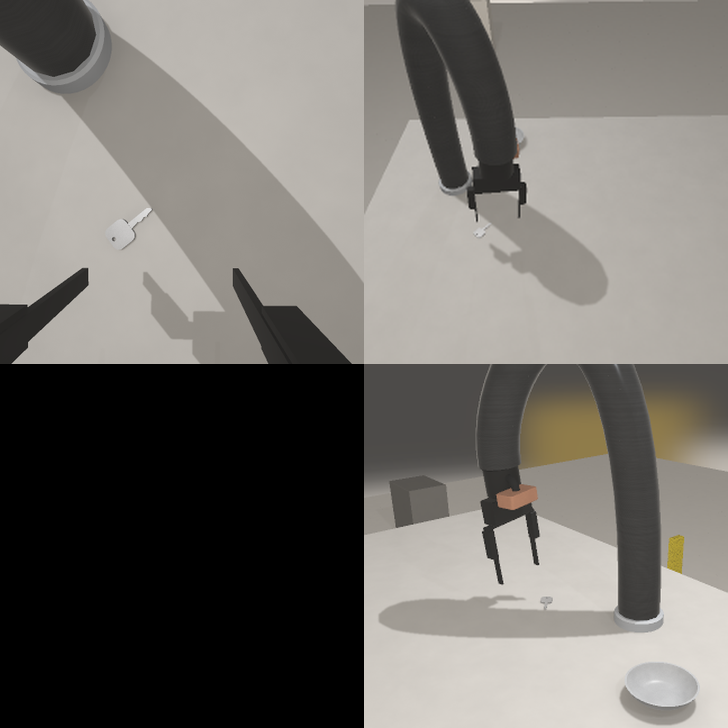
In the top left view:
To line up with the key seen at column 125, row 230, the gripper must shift left.
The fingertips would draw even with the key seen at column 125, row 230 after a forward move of 2.9 inches.
